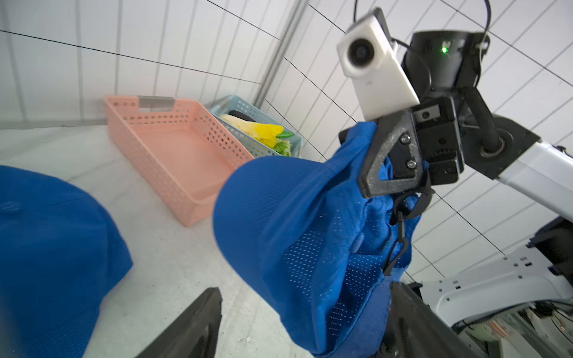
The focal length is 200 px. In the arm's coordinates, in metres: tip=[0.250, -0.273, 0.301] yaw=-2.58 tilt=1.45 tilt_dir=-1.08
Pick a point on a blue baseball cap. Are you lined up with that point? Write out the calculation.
Blue baseball cap: at (64, 254)
Spot straight below the gripper: below the image
Gap right in the image ≈ -0.169 m
Gap up in the image ≈ 0.088 m
Image right, in the arm's axes = (cos(yaw), sin(yaw)) = (cos(-2.58), sin(-2.58)) = (-0.846, -0.533)
Image up, in the arm's axes = (-sin(yaw), cos(yaw)) = (0.533, -0.846)
Move = gap right × image right + gap up × image up = -0.169 × (-0.846, -0.533) + 0.088 × (0.533, -0.846) = (0.190, 0.016) m
Target = tip + move = (0.250, -0.273) + (0.190, 0.016) = (0.440, -0.257) m
Distance to move = √(0.190² + 0.016²) = 0.191 m
Lined up (within 0.02 m)? 0.191 ≥ 0.02, so no
